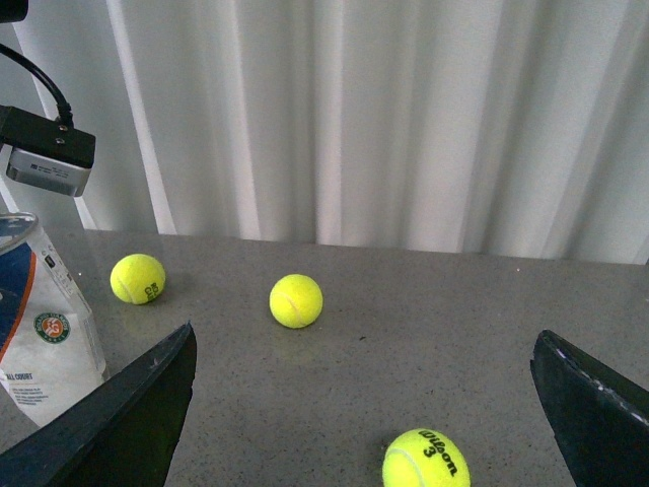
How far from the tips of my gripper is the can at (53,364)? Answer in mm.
322 millimeters
